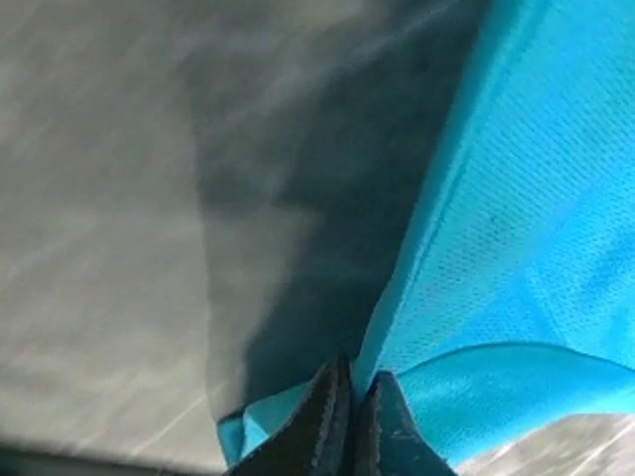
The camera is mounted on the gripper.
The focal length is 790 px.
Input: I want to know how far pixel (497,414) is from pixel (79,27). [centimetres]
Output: approximately 15.3 cm
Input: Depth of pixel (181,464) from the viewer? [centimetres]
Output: approximately 24.8 cm
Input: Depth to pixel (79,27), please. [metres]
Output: approximately 0.134 m
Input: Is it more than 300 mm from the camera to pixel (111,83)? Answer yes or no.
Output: no
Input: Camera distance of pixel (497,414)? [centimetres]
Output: approximately 22.2 cm
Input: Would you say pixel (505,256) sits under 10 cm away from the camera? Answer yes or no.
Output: no
